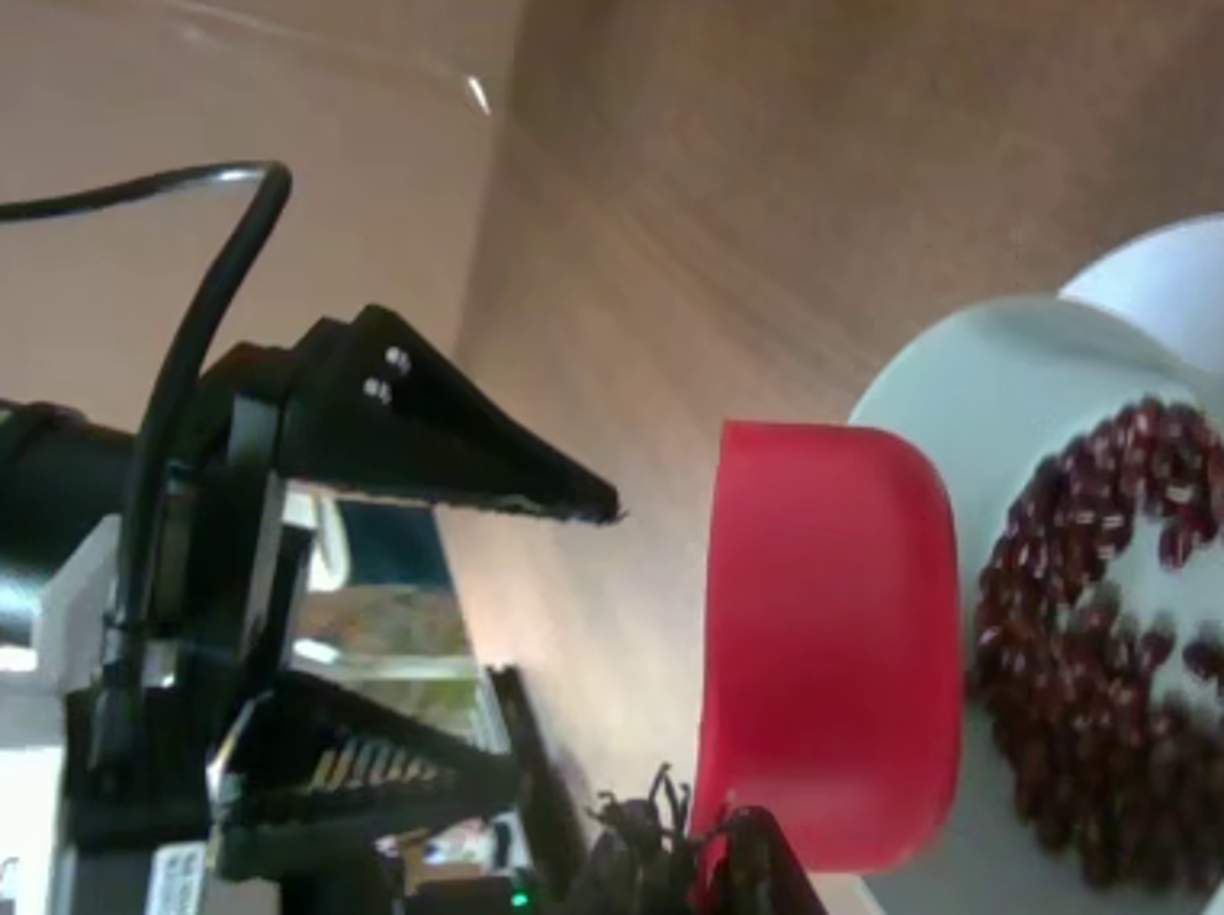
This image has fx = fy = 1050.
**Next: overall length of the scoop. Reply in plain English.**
In real life, the scoop is about 2.0 in long.

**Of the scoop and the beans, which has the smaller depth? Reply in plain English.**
Depth-wise, of the scoop and the beans, the nearer is the scoop.

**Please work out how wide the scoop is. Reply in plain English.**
The scoop is approximately 1.1 in in width.

